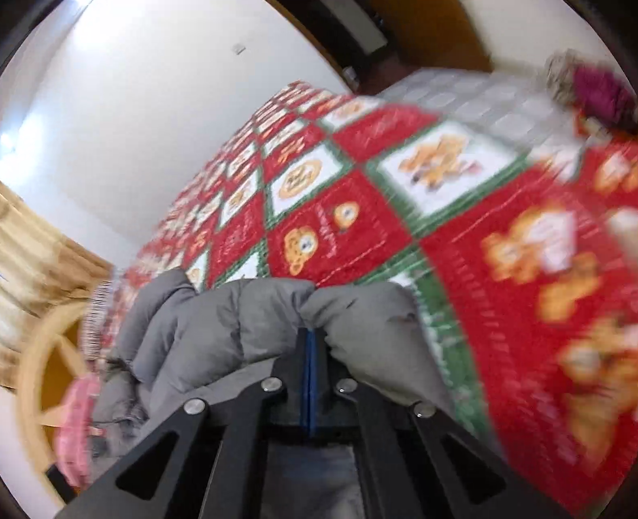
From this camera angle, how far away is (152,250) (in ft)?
2.482

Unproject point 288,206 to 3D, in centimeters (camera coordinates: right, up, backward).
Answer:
(-3.0, 5.2, -23.8)

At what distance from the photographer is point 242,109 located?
1508 millimetres

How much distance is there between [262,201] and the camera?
0.932 ft

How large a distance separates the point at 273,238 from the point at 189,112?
1.816 meters

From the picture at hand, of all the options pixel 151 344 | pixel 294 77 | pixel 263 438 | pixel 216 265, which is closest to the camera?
pixel 263 438

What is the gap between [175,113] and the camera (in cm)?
135.9

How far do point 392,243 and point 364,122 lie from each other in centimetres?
18.5

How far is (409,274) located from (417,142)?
0.120 metres

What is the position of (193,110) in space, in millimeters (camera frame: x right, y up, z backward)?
(-895, 1096, -1400)

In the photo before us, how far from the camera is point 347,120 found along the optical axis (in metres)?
0.278

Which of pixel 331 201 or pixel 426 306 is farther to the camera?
pixel 331 201

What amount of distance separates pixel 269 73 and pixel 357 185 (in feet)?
5.897

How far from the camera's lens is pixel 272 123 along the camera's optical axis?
20.55 inches

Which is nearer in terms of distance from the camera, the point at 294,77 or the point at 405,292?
the point at 405,292

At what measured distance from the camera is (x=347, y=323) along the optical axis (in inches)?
4.42

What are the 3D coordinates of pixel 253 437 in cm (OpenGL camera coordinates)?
(-1.7, -4.6, -5.1)

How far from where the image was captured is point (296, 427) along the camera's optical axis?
6.0cm

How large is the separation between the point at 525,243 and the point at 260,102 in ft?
6.228

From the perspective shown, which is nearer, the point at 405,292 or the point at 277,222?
the point at 405,292

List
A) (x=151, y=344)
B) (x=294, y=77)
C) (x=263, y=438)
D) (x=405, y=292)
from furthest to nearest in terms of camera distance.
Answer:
(x=294, y=77)
(x=151, y=344)
(x=405, y=292)
(x=263, y=438)

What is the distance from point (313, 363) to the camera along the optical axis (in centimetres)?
9.1

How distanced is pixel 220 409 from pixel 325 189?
19.0 cm
